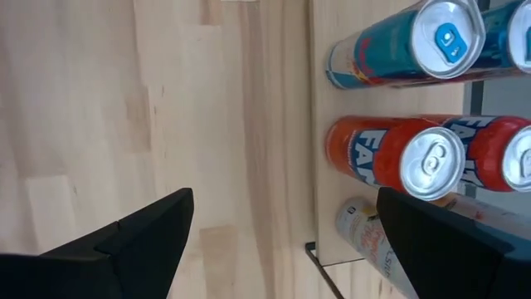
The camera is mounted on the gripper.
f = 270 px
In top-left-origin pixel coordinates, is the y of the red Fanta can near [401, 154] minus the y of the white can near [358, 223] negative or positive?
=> Negative
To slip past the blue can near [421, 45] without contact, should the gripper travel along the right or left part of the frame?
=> Left
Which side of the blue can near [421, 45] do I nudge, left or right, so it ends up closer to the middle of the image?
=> Right
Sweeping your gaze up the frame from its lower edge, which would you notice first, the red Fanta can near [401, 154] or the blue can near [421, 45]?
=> The red Fanta can
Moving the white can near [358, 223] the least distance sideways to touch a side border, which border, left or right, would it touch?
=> Right
